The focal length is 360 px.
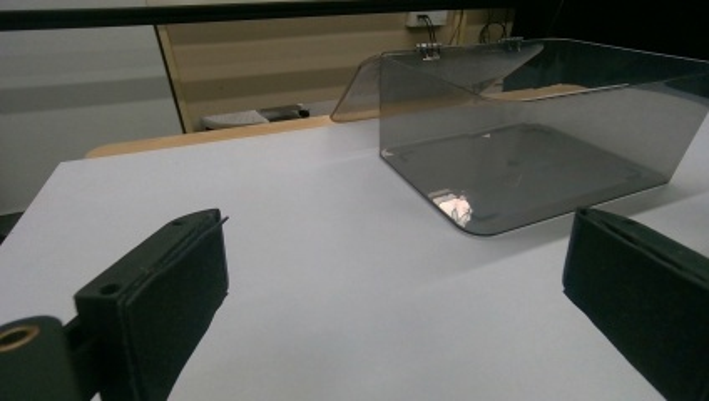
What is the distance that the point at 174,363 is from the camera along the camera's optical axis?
0.068m

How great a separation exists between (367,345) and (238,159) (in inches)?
9.95

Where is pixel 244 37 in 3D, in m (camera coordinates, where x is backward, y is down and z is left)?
(-1.291, -0.582, 0.396)

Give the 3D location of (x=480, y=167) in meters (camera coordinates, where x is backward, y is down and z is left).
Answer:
(-0.229, -0.020, -0.079)

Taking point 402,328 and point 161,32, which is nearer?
point 402,328

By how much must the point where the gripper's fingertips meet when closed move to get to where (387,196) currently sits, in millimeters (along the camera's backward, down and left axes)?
(-194, -11, -17)

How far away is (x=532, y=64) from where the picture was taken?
406mm

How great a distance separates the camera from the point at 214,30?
124.1 centimetres

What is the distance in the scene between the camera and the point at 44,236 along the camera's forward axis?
0.266 m

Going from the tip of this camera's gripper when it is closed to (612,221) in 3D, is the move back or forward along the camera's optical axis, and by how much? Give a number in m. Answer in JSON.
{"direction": "back", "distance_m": 0.036}

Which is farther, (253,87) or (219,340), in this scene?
(253,87)

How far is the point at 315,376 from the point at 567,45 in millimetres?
413

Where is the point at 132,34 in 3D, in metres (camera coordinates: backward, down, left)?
(-1.142, -0.528, 0.707)

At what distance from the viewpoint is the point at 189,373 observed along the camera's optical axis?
0.173 metres

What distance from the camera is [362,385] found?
0.547ft

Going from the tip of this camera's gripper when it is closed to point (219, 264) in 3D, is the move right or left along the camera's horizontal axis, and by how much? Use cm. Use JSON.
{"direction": "left", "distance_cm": 4.1}

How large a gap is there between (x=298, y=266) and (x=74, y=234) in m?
0.175

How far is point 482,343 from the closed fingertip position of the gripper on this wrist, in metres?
0.111

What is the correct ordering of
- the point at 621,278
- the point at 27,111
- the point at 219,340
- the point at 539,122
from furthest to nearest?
1. the point at 27,111
2. the point at 539,122
3. the point at 219,340
4. the point at 621,278

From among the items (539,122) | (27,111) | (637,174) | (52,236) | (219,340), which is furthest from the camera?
(27,111)

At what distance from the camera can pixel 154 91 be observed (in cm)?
124.4

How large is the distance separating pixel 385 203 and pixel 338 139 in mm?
140

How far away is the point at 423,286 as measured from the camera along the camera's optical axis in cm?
21.9

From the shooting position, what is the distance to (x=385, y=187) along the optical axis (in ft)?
1.043

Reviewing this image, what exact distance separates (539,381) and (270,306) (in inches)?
5.59

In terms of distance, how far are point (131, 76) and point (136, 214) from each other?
115.4cm
